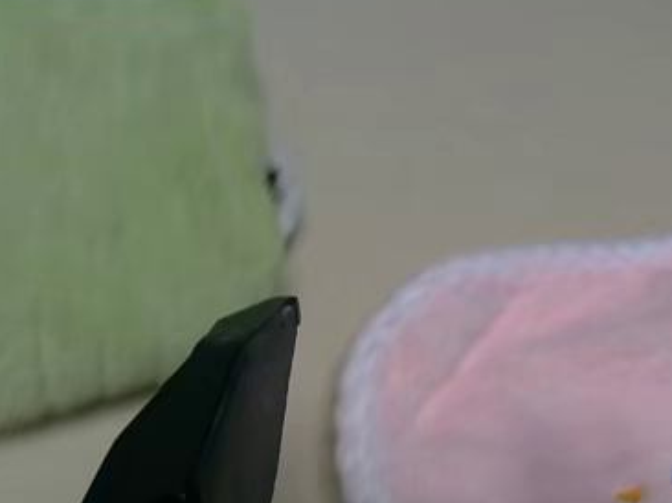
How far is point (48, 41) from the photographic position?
24.1cm

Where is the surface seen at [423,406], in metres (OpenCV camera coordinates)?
(0.024, 0.043, 0.197)

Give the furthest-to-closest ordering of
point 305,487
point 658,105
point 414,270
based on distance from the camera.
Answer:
point 658,105 → point 414,270 → point 305,487

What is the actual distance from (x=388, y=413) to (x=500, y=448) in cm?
3.3

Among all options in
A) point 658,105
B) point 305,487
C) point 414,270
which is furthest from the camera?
point 658,105

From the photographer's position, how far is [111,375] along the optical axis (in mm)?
185

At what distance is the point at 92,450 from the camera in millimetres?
193

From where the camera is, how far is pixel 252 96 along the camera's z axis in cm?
23.4

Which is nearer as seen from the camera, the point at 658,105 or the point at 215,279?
the point at 215,279

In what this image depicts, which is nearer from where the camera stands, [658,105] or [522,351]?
[522,351]

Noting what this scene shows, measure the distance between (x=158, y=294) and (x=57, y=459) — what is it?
0.049m

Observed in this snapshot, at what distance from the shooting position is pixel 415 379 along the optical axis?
0.651ft

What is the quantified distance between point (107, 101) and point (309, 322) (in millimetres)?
88

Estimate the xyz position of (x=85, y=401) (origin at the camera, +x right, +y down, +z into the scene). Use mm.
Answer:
(-61, 37, 187)

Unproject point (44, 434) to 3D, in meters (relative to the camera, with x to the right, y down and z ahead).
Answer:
(-0.074, 0.047, 0.197)

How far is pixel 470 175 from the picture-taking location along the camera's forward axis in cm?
27.5

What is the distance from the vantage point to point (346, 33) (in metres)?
0.342

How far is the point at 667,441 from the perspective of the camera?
0.190 metres

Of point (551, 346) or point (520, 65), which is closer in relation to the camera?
point (551, 346)

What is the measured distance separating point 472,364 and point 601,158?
4.99 inches

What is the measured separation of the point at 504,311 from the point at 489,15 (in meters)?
0.202

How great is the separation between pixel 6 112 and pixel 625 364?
7.64 inches

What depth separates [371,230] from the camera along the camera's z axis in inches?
9.98
